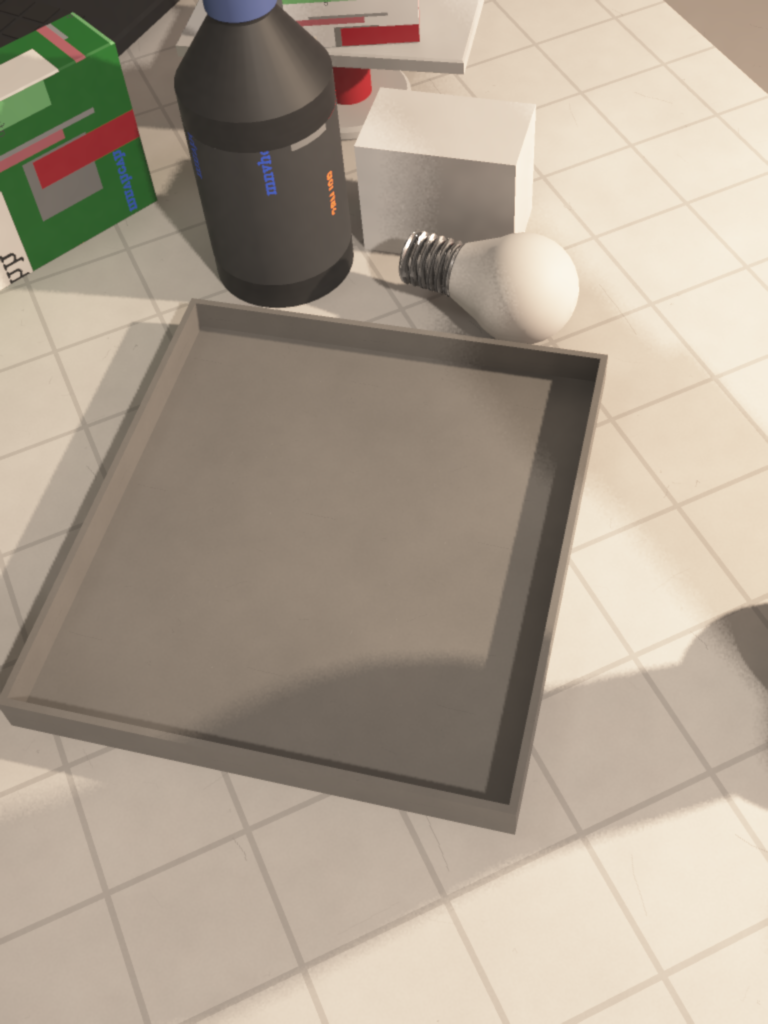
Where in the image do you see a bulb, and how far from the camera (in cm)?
[498, 281], 52.3 cm

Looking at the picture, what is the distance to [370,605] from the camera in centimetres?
47.7

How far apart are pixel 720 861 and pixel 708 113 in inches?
16.16

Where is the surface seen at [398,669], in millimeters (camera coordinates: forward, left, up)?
(460, -5, -60)

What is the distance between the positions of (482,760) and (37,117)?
1.162 feet

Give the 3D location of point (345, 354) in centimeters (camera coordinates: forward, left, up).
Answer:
(55.8, 1.8, 7.2)

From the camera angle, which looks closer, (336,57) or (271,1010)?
(271,1010)

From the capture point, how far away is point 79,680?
466mm

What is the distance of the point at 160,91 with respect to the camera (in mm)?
692

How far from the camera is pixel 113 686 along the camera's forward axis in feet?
1.521

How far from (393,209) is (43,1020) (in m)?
0.377

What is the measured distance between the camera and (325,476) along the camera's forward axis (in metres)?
0.517

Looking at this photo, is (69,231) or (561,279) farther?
(69,231)

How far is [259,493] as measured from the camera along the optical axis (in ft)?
1.685

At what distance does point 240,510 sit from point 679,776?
0.674 feet

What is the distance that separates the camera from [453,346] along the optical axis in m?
0.542

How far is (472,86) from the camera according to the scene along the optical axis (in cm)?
67.5

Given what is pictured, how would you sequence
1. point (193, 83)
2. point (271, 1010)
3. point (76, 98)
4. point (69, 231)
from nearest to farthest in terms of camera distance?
1. point (271, 1010)
2. point (193, 83)
3. point (76, 98)
4. point (69, 231)
